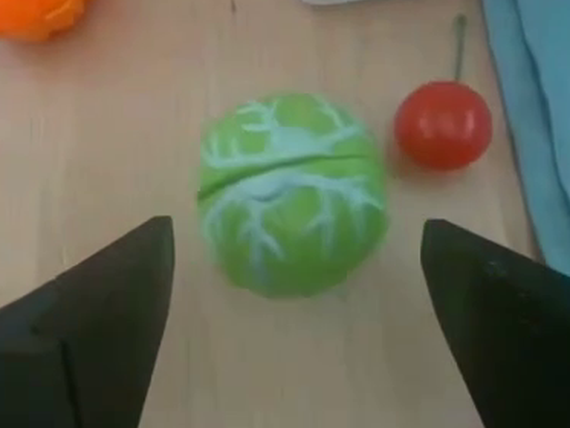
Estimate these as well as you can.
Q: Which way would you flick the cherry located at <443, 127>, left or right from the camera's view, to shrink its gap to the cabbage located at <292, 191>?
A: Left
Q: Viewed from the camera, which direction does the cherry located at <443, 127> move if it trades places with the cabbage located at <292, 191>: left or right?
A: Left
